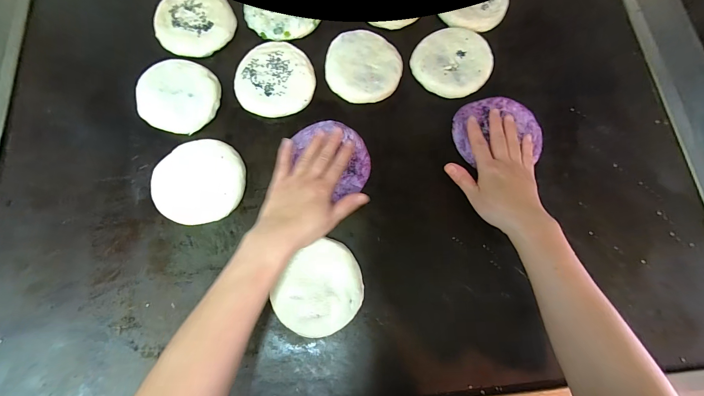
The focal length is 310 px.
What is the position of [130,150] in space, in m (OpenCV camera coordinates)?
(-0.315, -0.068, 0.442)

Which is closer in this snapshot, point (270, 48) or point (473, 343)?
point (473, 343)

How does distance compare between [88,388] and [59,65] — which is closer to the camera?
[88,388]

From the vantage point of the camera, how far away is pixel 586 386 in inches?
11.80

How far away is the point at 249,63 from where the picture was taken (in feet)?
1.509

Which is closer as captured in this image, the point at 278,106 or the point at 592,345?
the point at 592,345

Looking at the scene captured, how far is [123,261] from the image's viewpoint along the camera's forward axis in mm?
402

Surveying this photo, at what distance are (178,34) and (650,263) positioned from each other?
742 millimetres

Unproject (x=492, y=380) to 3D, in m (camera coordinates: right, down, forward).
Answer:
(0.169, 0.220, 0.373)

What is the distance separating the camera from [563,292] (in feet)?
1.061

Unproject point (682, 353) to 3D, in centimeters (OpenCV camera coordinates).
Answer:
(41.0, 19.3, 38.5)

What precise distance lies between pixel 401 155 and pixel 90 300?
0.445 m

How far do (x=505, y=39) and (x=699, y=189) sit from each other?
1.162ft

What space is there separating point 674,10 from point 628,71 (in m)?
0.200

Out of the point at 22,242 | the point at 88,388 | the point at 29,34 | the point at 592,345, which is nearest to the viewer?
the point at 592,345

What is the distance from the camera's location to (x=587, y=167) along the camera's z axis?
449 millimetres

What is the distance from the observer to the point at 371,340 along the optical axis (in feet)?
1.259

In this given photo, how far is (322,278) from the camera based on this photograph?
0.380m

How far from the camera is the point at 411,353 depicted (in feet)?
1.249

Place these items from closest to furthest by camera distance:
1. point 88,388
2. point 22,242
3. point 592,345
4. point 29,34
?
point 592,345
point 88,388
point 22,242
point 29,34

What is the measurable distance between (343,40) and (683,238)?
0.552m

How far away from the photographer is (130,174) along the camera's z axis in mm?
430

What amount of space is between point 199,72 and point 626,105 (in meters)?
0.650
